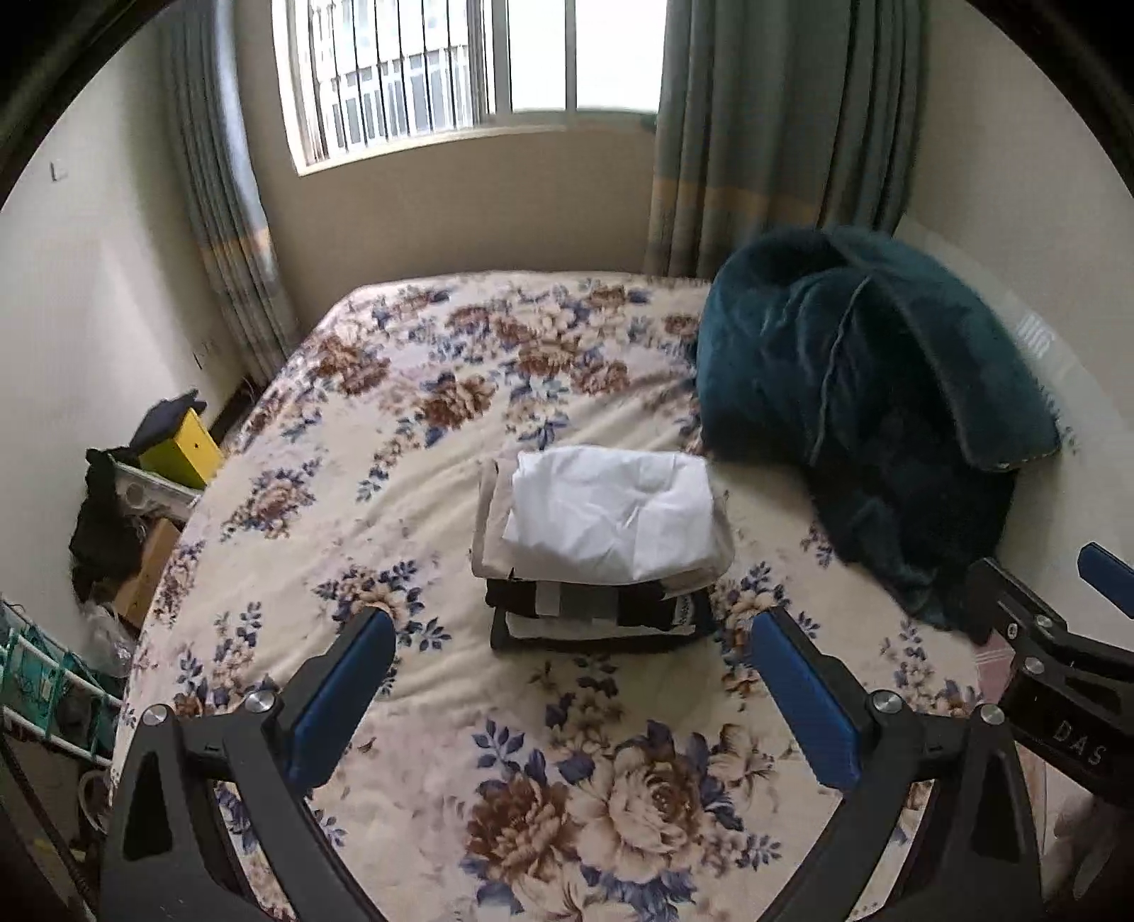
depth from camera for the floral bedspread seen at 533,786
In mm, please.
Around 422 mm
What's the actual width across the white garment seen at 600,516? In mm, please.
Around 228 mm
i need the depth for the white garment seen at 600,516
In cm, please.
Around 48.2 cm
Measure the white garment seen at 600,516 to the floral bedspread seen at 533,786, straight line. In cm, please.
Around 33.7 cm
